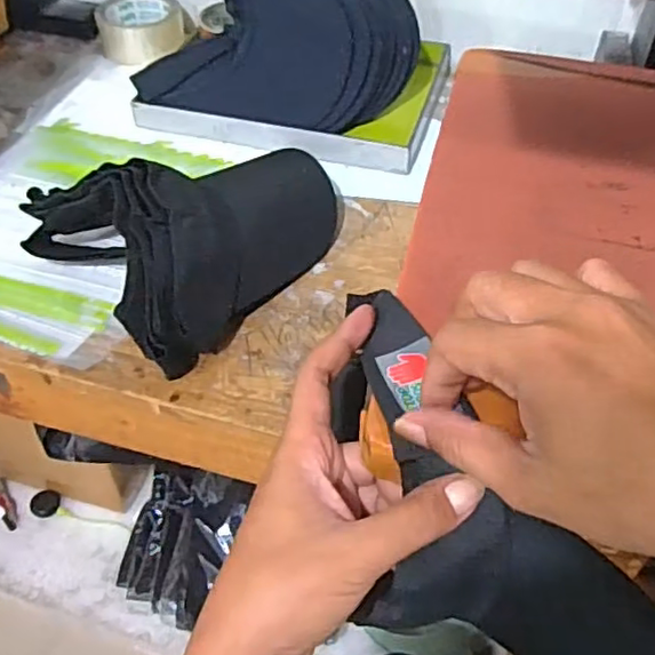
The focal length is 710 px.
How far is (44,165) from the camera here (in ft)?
2.325

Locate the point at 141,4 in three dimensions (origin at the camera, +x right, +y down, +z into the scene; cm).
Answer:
(-23.3, -40.4, 87.9)

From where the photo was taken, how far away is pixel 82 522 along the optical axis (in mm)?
1192

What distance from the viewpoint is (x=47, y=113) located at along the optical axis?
0.781m

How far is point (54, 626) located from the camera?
107.2cm

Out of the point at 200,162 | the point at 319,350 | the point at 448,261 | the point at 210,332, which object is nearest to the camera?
the point at 319,350

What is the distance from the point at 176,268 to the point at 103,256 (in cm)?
13.1

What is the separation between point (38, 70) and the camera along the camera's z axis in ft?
2.782

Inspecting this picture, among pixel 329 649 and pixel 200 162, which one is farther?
pixel 329 649

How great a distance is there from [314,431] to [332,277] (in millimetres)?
282

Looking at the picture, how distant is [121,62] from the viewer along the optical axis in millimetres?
845

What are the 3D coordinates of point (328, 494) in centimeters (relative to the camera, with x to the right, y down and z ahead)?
(0.1, 7.8, 33.2)

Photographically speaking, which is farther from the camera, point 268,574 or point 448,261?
point 448,261

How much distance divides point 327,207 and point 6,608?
86.2 centimetres

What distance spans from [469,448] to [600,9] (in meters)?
0.634

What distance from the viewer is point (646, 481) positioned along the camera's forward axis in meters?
0.238

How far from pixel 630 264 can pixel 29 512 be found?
1.100 metres

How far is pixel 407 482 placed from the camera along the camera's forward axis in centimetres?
33.4

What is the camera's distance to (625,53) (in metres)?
0.714

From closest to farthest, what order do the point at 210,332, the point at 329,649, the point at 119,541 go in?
the point at 210,332, the point at 329,649, the point at 119,541

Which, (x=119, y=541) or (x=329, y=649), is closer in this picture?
(x=329, y=649)

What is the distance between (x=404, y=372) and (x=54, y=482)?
3.426ft

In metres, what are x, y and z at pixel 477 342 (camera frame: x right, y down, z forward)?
(0.057, 0.006, 0.270)
